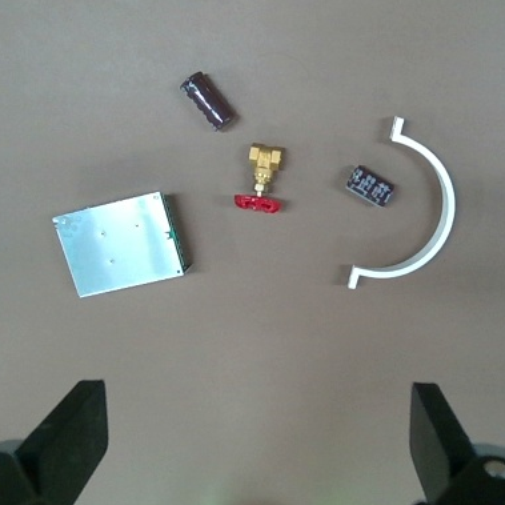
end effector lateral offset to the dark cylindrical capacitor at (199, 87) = left by 8.9 cm
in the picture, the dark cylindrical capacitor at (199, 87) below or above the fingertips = above
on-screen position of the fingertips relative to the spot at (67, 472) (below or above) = above
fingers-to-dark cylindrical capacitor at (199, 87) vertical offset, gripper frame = up by 16.6 cm
